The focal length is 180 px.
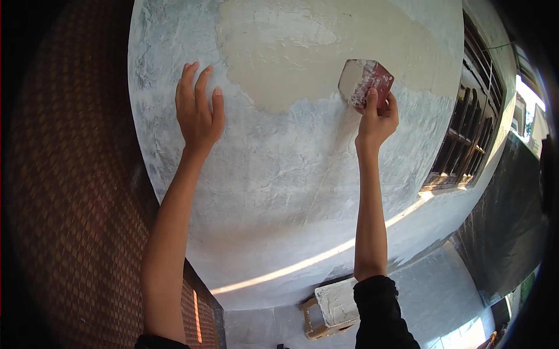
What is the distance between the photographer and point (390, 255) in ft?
3.187

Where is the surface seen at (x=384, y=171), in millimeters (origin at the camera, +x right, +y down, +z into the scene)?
(312, -21, 462)

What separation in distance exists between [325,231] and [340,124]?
15.38 inches

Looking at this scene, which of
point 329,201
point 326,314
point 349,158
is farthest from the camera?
point 326,314

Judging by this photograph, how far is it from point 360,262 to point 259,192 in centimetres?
27.9

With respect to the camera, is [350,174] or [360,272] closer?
[360,272]

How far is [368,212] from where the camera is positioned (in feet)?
0.950

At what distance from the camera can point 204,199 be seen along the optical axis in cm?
41.5

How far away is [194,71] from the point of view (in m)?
0.230

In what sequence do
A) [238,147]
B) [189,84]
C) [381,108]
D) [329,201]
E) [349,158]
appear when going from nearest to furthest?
1. [189,84]
2. [381,108]
3. [238,147]
4. [349,158]
5. [329,201]

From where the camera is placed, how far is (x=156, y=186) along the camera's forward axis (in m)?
0.369

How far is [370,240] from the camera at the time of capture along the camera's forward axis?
0.930 feet

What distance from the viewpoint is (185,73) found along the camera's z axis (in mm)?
226

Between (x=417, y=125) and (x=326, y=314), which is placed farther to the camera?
(x=326, y=314)

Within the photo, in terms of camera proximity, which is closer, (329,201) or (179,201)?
(179,201)

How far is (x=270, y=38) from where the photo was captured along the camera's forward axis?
232 millimetres

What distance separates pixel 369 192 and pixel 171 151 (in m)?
0.397

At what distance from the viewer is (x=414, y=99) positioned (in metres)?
0.333

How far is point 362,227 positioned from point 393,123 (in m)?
0.198

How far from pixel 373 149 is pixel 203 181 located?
14.08 inches

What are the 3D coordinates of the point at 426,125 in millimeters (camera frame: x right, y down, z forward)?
(448, -164, 388)

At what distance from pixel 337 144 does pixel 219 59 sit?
11.79 inches

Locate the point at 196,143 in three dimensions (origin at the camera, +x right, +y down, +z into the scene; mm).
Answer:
(-140, -60, 277)
